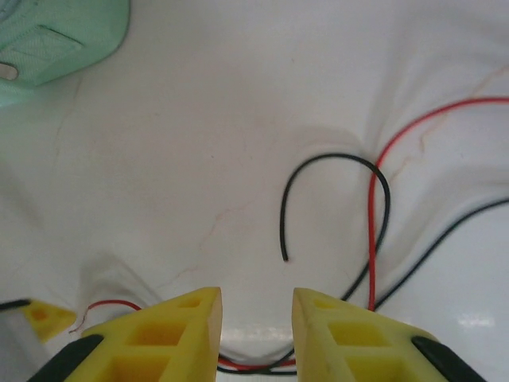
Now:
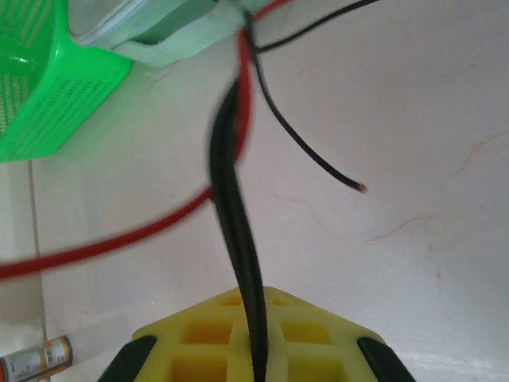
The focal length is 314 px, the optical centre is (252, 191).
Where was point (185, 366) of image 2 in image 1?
on the gripper
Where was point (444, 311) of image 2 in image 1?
hidden
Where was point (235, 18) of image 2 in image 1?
[16, 92]
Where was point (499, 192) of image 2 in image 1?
[232, 251]
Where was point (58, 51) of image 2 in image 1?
out of view
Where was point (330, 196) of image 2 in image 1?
[126, 250]
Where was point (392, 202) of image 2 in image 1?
[169, 257]
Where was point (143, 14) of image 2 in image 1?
out of view
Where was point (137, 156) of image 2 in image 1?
out of view
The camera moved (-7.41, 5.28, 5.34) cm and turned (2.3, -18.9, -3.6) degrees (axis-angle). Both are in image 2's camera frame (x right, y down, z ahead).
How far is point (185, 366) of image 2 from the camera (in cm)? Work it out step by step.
Match in image 1: it moves with the camera, so can't triangulate
Estimated depth ≈ 6.0 cm
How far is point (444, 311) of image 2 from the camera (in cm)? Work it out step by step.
Match in image 1: hidden, so can't triangulate
Estimated depth ≈ 18.0 cm
